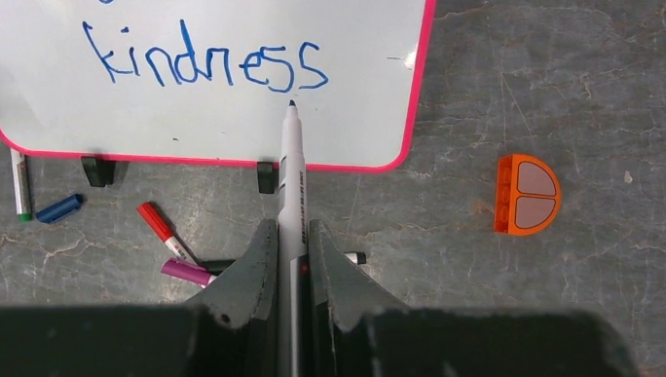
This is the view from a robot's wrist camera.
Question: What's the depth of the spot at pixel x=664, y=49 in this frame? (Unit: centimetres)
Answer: That's 37.7 centimetres.

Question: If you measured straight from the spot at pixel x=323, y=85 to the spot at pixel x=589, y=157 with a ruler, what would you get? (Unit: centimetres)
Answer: The distance is about 24.2 centimetres.

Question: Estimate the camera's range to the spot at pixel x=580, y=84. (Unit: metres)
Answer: Somewhere near 0.376 metres.

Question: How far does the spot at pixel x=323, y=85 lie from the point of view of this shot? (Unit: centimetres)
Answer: Close to 29.4 centimetres.

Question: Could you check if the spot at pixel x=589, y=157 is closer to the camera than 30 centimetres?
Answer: no

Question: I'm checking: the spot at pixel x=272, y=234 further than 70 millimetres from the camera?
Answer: yes

